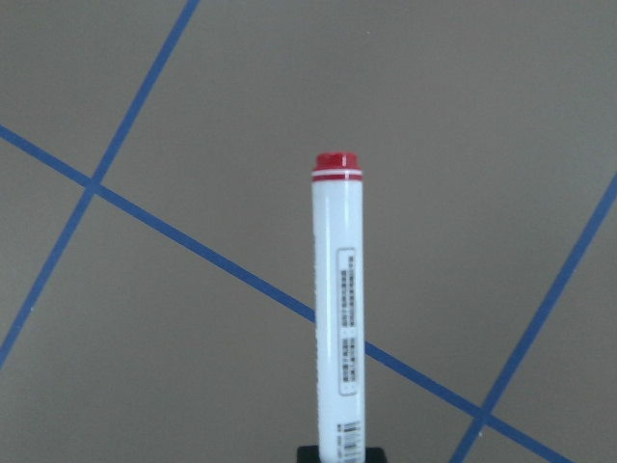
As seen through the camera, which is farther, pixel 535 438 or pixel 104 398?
pixel 104 398

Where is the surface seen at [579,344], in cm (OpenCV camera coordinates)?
(23.2, 9.5, 38.2)

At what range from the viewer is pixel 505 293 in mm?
387

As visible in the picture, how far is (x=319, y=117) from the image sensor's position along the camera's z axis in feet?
1.315

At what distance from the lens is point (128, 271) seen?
413mm

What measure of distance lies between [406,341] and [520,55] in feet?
0.881

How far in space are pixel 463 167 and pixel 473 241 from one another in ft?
0.215

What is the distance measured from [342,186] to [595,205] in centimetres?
34.9

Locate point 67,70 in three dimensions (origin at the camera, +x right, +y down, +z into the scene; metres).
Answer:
(-0.227, -0.153, 0.420)

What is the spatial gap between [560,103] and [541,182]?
7.0cm

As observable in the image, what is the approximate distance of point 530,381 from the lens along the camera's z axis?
1.262 ft

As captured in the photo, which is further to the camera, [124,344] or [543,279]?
[124,344]

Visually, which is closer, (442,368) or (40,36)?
(442,368)

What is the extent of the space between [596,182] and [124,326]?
0.436 m

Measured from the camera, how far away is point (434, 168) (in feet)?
1.289

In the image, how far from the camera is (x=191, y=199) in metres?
0.409

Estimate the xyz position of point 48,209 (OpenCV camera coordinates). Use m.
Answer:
(-0.244, -0.022, 0.420)

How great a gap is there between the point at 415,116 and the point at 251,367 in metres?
0.268

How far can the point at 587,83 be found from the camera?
0.383 m

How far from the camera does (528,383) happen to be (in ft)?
1.262

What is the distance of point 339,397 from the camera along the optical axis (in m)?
0.129
